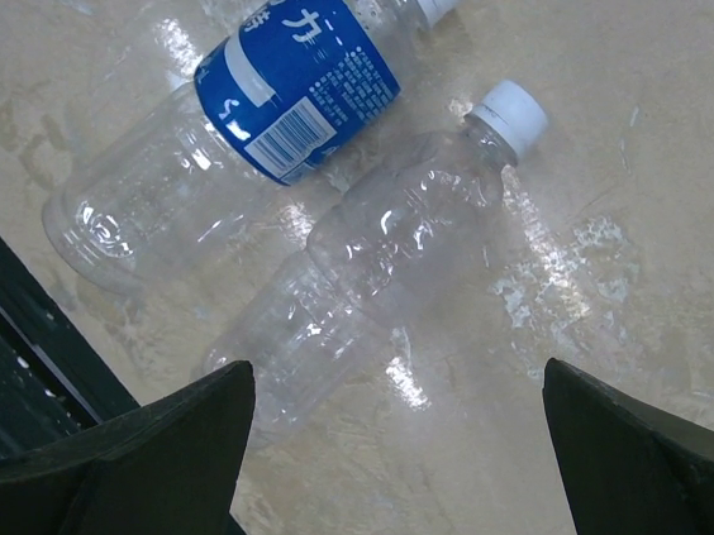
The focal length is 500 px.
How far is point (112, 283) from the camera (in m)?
0.227
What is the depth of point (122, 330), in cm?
29.5
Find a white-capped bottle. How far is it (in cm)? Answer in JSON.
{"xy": [388, 249], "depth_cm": 22.0}
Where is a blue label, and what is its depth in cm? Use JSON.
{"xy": [293, 85], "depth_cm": 19.3}
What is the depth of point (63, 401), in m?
0.308
